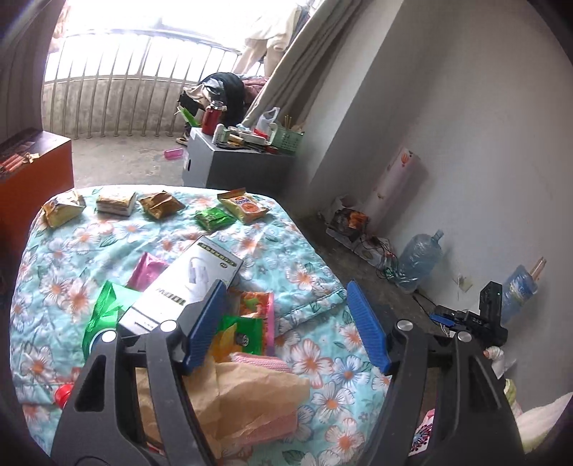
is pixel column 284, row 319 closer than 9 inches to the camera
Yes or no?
no

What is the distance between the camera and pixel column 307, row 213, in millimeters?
1637

